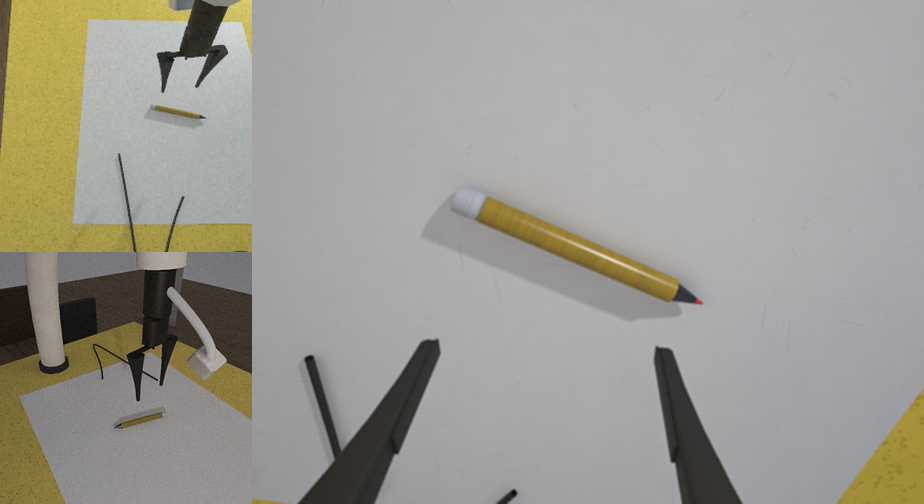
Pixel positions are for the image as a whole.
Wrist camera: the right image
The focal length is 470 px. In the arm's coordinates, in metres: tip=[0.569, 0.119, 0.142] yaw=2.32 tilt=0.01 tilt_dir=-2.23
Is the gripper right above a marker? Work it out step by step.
Marker: at (568, 246)
Spot straight below the gripper: (561, 240)
Gap right in the picture ≈ 0.004 m
Gap up in the picture ≈ -0.002 m
Picture right, in the arm's axes = (cos(yaw), sin(yaw)) = (cos(2.32), sin(2.32)) = (-0.681, 0.732)
Picture up, in the arm's axes = (-sin(yaw), cos(yaw)) = (-0.732, -0.681)
Move = gap right × picture right + gap up × picture up = 0.004 × (-0.681, 0.732) + (-0.002) × (-0.732, -0.681) = (-0.001, 0.004) m
Target = tip + move = (0.569, 0.119) + (-0.001, 0.004) = (0.568, 0.123) m
Distance to move = √((-0.001)² + 0.004²) = 0.004 m
Lined up (within 0.02 m)? 0.004 < 0.02, so yes
